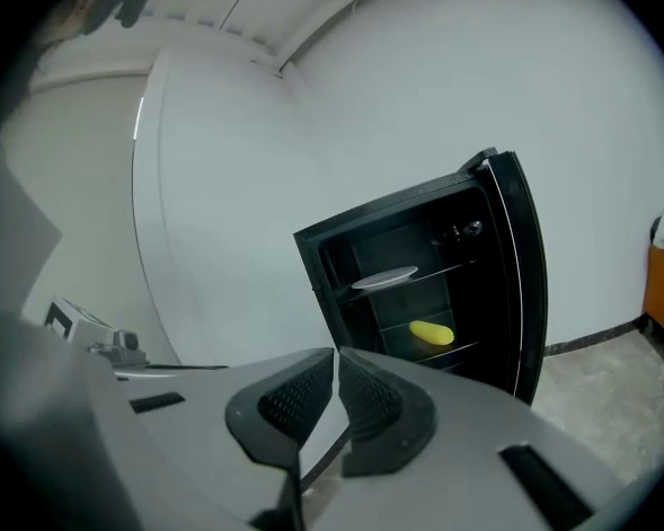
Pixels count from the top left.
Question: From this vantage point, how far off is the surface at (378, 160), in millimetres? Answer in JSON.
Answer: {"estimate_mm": 846}

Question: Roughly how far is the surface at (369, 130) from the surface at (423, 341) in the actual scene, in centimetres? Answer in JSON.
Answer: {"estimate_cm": 108.1}

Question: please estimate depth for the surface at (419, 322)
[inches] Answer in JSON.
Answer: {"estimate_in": 18.3}

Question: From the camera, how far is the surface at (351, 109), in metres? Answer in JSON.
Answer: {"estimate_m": 0.839}

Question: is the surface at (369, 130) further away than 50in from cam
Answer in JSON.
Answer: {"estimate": false}

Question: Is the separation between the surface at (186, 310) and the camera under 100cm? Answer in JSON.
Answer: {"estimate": true}

